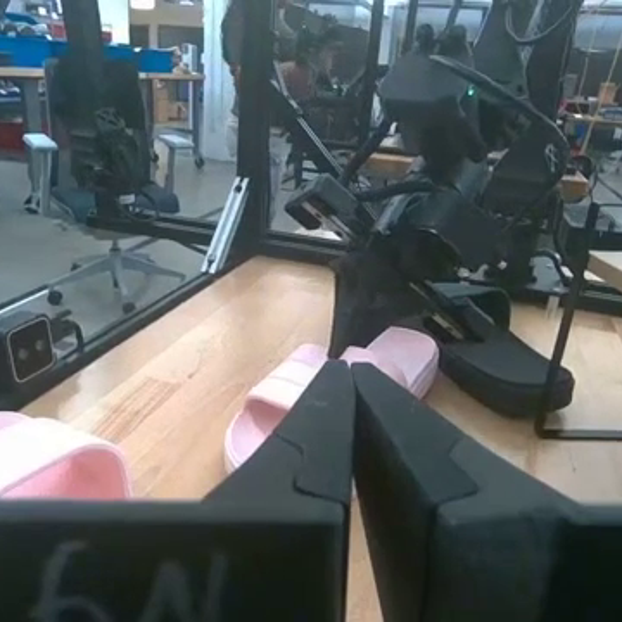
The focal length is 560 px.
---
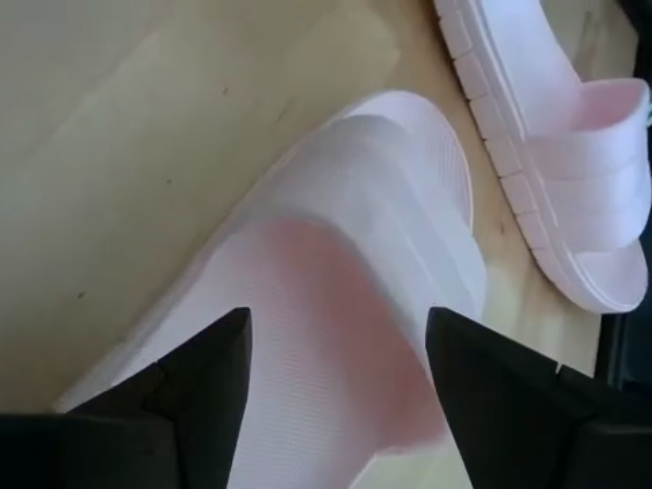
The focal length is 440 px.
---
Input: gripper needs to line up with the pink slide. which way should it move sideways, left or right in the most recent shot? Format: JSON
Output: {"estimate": "right"}
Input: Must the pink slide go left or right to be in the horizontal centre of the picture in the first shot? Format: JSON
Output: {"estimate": "right"}
